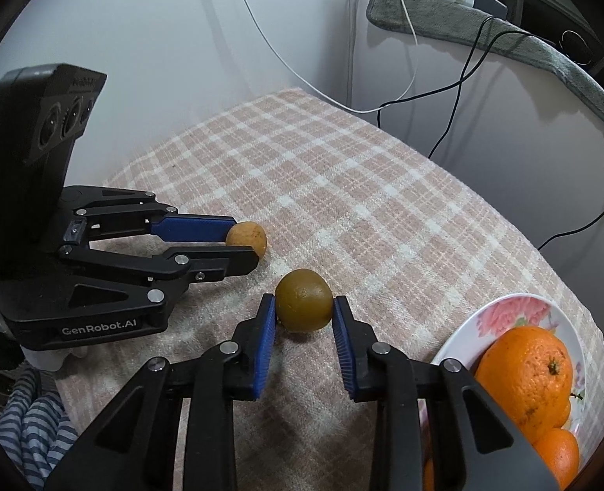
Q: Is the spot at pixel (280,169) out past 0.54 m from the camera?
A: no
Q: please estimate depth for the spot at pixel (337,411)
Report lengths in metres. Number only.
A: 0.111
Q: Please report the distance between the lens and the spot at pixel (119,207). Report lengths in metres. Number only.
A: 0.118
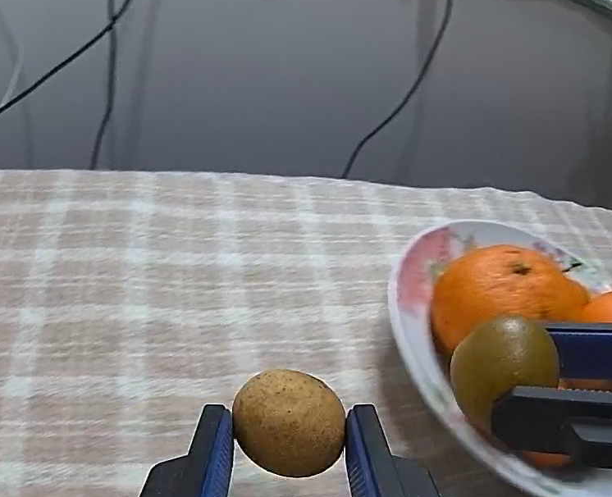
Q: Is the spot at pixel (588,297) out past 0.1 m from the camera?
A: yes
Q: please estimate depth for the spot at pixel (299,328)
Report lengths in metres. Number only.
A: 0.236
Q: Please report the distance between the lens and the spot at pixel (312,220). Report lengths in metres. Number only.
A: 0.304
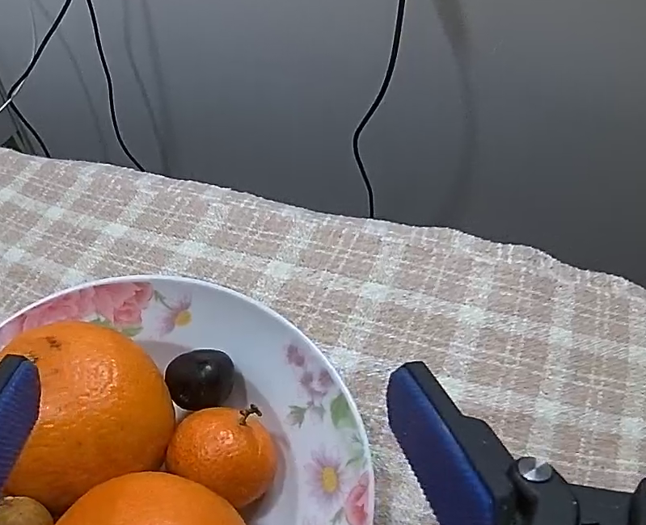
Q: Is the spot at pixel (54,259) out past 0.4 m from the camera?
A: no
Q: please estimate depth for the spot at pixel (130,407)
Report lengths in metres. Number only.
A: 0.141
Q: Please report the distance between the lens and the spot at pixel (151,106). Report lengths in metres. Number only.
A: 0.457
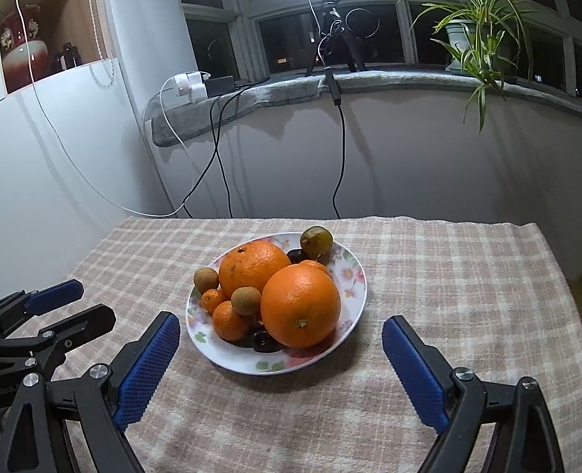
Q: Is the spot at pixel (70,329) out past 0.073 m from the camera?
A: yes
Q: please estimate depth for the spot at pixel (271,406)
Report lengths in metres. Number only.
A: 0.182
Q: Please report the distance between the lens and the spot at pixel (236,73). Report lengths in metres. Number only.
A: 1.061
